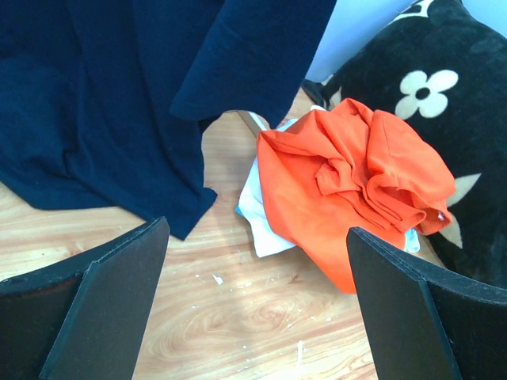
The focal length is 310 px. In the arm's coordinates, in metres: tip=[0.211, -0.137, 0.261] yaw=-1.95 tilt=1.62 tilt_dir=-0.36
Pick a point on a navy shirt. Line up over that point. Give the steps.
Navy shirt: pixel (113, 86)
Where the gripper would land: (162, 360)
Error right in the image ≈ -0.140 m
Error up in the image ≈ 0.257 m
Image right, in the arm's axes = (cos(yaw), sin(yaw)) = (cos(-1.95), sin(-1.95)) = (-0.370, -0.929)
Image up, in the arm's axes = (-sin(yaw), cos(yaw)) = (0.929, -0.370)
Move = error right × image right + error up × image up = -0.140 × (-0.370, -0.929) + 0.257 × (0.929, -0.370) = (0.291, 0.035) m
Target = tip + move = (0.211, -0.137) + (0.291, 0.035) = (0.502, -0.102) m
Length of the move = √(0.291² + 0.035²) = 0.293 m
Lined up before the move (within 0.02 m)? 0.293 ≥ 0.02, so no
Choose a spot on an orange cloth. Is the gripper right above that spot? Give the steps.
Orange cloth: pixel (351, 166)
Where the gripper would land: (162, 360)
Error right in the image ≈ 0.175 m
Error up in the image ≈ 0.223 m
Image right, in the arm's axes = (cos(yaw), sin(yaw)) = (cos(-1.95), sin(-1.95)) = (-0.370, -0.929)
Image up, in the arm's axes = (-sin(yaw), cos(yaw)) = (0.929, -0.370)
Move = error right × image right + error up × image up = 0.175 × (-0.370, -0.929) + 0.223 × (0.929, -0.370) = (0.142, -0.245) m
Target = tip + move = (0.211, -0.137) + (0.142, -0.245) = (0.353, -0.382) m
Length of the move = √(0.142² + (-0.245)²) = 0.283 m
Lined up (within 0.02 m)? 0.283 ≥ 0.02, so no
